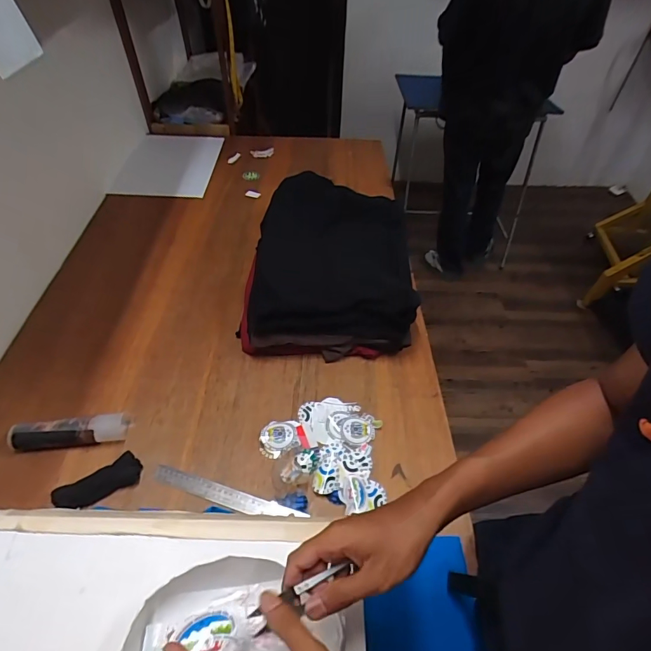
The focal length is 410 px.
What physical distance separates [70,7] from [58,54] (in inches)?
5.40

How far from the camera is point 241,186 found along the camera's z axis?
4.277ft

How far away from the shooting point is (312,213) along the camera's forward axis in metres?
1.159

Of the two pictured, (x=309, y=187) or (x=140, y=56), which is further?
(x=140, y=56)

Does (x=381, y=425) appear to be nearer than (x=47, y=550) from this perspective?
No

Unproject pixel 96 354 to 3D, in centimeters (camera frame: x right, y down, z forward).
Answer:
(-47.9, 5.9, 86.6)

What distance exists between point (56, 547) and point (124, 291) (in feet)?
2.081

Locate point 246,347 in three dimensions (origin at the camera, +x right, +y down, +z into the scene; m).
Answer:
(-0.166, 0.045, 0.872)

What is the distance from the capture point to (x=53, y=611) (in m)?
0.431

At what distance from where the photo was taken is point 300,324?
82.4 centimetres

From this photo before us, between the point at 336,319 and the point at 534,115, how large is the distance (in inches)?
67.59

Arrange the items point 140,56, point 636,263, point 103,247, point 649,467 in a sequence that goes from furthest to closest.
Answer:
point 636,263
point 140,56
point 103,247
point 649,467

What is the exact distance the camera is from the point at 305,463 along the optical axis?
70.6cm

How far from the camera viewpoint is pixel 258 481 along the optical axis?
0.707m

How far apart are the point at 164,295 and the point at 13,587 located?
667 millimetres

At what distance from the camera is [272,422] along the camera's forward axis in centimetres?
76.9

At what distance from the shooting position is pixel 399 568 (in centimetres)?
34.6

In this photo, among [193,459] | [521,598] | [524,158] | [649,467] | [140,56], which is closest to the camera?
[649,467]

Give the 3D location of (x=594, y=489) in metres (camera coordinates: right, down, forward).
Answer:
(0.220, 0.134, 0.336)

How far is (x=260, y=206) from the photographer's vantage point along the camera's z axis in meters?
1.255

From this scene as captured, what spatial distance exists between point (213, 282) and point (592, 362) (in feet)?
5.909

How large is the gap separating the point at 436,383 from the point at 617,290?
71.43 inches

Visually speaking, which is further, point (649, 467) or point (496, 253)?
point (496, 253)
